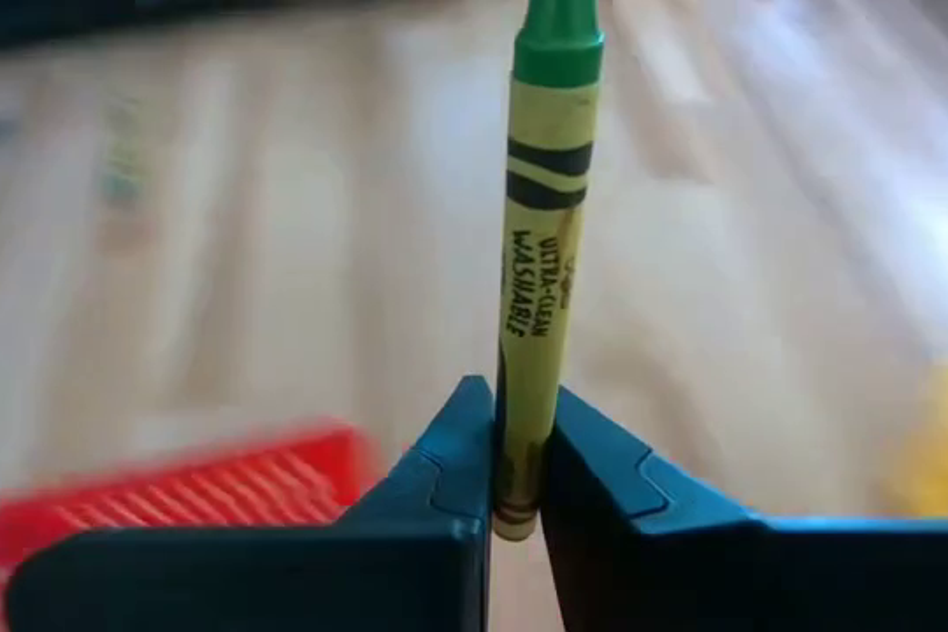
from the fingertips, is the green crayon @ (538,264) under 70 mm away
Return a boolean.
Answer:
True
